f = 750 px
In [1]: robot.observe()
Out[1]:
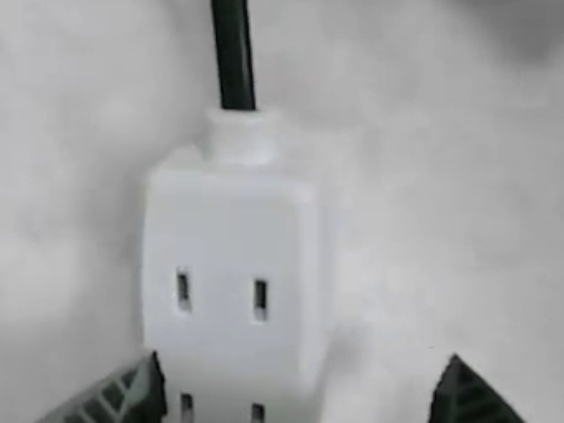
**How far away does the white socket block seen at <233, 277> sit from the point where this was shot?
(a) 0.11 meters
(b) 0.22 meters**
a

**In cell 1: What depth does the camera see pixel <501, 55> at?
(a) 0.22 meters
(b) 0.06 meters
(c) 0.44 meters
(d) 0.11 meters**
d

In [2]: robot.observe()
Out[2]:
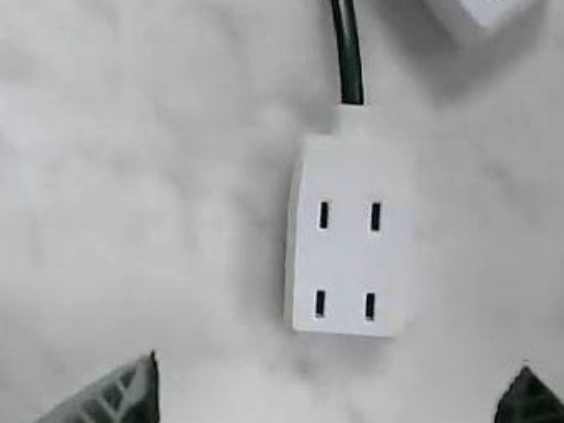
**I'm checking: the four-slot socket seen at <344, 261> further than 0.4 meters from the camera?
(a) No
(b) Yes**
a

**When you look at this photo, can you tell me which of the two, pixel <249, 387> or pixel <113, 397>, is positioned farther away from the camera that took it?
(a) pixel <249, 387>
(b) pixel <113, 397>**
a

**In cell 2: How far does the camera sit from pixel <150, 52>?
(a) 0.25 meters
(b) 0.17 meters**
b

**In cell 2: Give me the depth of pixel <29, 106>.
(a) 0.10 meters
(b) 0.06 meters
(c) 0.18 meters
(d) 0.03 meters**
c

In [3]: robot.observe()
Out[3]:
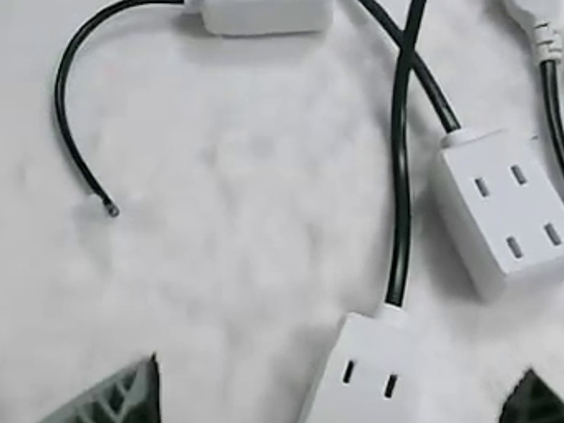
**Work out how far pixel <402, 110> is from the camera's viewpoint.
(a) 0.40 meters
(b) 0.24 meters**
b

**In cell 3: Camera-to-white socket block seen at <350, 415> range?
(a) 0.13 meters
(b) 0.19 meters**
b

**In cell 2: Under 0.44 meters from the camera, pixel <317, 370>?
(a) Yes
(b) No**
a

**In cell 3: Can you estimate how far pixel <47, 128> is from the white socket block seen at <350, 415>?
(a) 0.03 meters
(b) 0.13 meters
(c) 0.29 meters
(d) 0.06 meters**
b

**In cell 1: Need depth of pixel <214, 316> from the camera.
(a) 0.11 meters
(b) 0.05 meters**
a

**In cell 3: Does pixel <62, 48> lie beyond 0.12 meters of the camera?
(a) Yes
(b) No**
a

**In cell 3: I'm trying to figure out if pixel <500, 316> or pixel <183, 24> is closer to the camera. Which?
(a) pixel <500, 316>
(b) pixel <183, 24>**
a

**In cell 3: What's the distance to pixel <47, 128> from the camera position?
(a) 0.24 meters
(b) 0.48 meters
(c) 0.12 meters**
a

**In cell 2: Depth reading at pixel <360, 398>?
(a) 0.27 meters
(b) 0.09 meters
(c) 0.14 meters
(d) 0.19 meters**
d

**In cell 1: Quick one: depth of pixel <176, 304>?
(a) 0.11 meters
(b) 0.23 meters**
a

